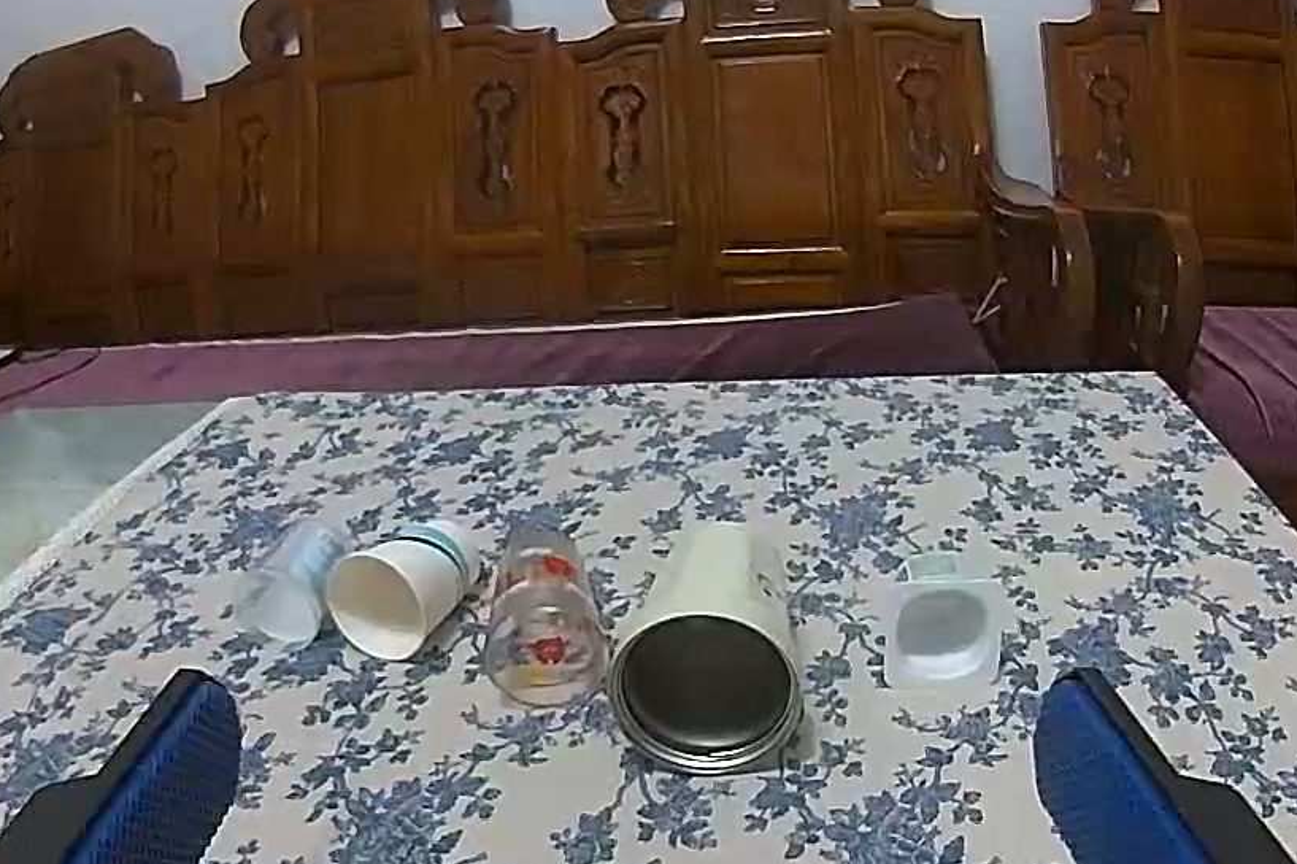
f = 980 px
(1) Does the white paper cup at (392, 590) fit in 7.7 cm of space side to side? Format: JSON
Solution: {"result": true}
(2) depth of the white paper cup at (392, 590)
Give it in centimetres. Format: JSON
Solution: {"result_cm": 55.1}
